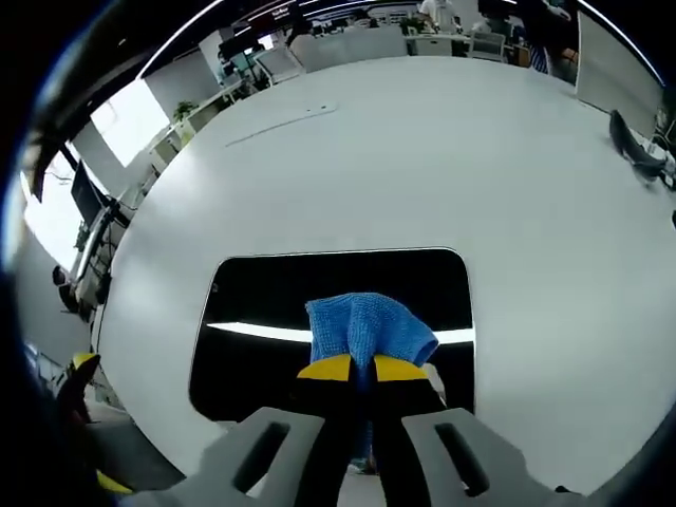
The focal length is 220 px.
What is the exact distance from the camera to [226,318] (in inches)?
6.75

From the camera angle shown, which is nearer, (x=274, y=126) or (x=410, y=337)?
(x=410, y=337)

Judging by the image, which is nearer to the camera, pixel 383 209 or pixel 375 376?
pixel 375 376

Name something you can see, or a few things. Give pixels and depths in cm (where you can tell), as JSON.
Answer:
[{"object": "dark rectangular mirror", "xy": [276, 316]}, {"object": "blue cleaning cloth", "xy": [365, 326], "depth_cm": 11.1}, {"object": "glass", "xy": [255, 329]}]

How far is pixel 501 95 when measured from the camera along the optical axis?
12.45 inches

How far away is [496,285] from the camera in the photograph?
13.8cm

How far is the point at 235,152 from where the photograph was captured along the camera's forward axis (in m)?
0.369

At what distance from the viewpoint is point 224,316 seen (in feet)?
0.569

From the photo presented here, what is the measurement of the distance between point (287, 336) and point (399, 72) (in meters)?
0.698

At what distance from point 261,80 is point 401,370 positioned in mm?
4602

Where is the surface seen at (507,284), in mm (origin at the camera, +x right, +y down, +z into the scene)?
(117, 21, 136)

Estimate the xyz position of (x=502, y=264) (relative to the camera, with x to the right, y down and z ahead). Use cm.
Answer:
(11.8, 0.6, 14.5)

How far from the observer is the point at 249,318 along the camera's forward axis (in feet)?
0.546

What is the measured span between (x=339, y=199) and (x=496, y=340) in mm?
187

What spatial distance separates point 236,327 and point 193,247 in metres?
0.155

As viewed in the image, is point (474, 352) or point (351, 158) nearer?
point (474, 352)

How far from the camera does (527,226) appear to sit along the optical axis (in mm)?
154

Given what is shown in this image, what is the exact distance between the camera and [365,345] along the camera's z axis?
106 mm
